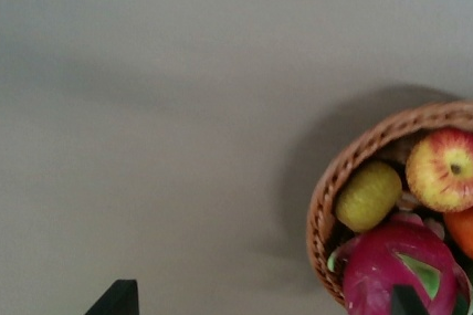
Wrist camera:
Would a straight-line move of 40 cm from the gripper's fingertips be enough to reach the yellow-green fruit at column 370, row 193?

Yes

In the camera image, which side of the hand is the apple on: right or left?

right

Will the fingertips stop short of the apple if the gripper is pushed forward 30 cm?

No

